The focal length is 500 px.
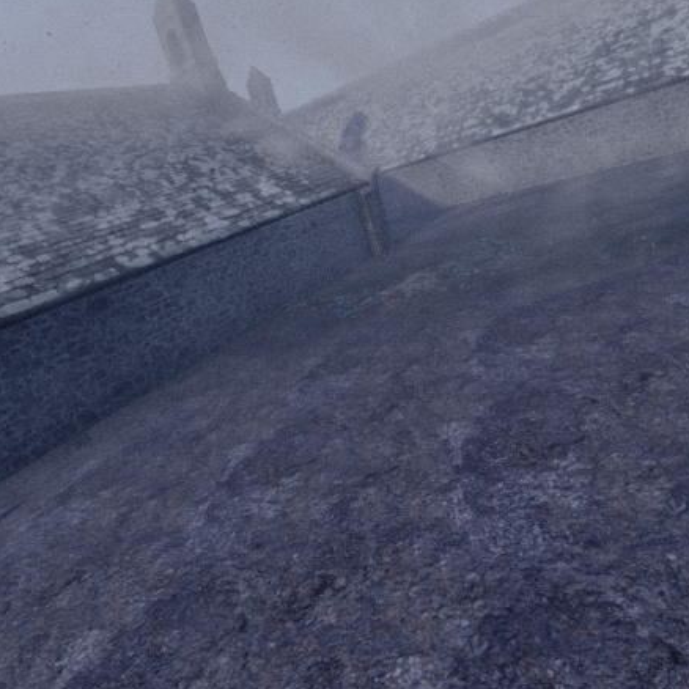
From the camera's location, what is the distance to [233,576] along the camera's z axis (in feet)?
17.5

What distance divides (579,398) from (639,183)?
15.0 meters

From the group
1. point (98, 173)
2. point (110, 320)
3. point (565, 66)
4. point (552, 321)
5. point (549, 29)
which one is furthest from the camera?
point (549, 29)

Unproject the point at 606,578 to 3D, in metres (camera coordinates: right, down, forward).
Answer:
(2.03, 1.80, 4.13)

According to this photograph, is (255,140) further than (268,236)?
Yes

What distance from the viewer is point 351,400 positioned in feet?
27.7

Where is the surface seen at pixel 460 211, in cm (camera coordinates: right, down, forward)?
(562, -659, 2464)

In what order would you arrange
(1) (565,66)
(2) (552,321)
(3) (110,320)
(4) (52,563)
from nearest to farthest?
(4) (52,563), (2) (552,321), (3) (110,320), (1) (565,66)

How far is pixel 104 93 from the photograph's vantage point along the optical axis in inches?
704

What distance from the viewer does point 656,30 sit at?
21745 millimetres

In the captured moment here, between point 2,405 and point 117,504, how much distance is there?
4198 millimetres

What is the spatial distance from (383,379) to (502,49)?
26.1 metres

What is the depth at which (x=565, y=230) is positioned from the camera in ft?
48.6

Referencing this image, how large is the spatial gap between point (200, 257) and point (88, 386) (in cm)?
453

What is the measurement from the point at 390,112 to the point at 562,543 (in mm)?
30551

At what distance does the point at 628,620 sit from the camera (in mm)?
3773

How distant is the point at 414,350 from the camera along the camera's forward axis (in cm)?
966

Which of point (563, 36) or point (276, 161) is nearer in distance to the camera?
point (276, 161)

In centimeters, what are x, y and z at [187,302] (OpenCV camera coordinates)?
(-420, -115, 1321)

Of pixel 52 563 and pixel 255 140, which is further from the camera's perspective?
pixel 255 140

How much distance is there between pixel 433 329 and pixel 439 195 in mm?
19591

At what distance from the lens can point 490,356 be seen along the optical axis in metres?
8.44

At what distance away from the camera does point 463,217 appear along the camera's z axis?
22559mm
